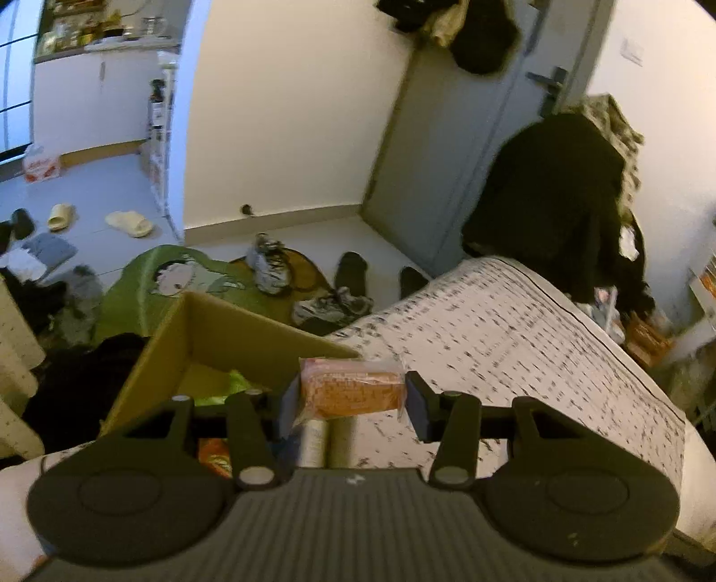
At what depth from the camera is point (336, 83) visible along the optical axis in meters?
1.102

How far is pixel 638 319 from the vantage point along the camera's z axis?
54.5 centimetres

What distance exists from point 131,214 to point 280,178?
0.639m

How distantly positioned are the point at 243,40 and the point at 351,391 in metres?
1.122

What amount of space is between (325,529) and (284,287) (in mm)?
1028

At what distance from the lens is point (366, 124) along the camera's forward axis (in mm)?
1337

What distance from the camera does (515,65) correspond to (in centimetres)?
89.7

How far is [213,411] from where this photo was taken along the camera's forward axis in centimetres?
9.0

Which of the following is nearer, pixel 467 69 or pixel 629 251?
pixel 629 251

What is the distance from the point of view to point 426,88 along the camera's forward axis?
1.215m

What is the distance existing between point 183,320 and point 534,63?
1306mm

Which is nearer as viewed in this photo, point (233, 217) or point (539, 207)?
point (539, 207)

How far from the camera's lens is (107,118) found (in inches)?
54.61

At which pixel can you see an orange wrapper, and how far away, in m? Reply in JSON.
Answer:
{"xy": [215, 455], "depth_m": 0.232}

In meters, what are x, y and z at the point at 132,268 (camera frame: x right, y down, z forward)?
(-0.770, -0.104, 0.962)

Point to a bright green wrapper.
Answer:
(238, 381)

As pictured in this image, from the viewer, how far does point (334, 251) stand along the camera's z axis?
4.524 ft

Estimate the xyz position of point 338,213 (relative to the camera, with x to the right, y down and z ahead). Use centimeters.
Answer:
(-8.3, -41.3, 157.8)

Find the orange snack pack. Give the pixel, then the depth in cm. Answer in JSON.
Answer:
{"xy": [351, 391], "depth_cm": 13.0}

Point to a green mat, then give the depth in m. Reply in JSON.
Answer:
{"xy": [148, 282], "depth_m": 0.942}

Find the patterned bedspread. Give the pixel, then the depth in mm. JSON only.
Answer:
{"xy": [515, 340], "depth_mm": 469}

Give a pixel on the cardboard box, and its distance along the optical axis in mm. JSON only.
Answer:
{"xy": [188, 331], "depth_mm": 267}

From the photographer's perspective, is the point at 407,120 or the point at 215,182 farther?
the point at 407,120
